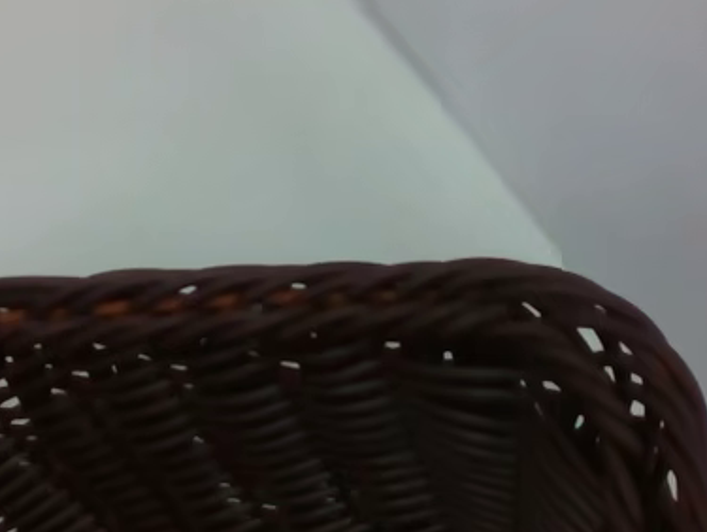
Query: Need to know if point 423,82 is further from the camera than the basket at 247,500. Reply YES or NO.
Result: YES
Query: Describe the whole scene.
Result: A dark brown woven basket fills the lower part of the view, with its thick braided rim running across the picture and curving down at the right. Light shows through small gaps in the weave. Behind it are plain, pale surfaces, greenish white on the left and greyer on the right, meeting along a diagonal edge.
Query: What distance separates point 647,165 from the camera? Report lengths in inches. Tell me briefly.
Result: It's about 13.6 inches away.
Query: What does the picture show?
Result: It shows a close view of a dark brown woven basket against plain, pale surfaces.
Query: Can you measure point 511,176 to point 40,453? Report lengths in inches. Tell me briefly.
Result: roughly 8.2 inches
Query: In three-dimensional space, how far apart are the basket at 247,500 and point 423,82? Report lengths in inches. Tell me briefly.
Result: It's about 8.3 inches.
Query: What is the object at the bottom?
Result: It is a dark brown woven basket.
